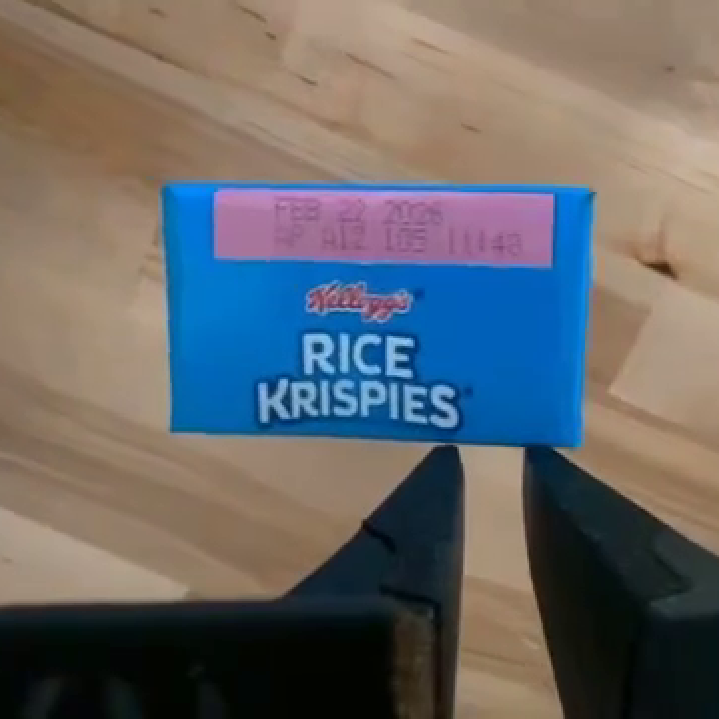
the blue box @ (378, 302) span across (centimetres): 3.9
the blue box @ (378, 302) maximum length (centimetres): 6.5
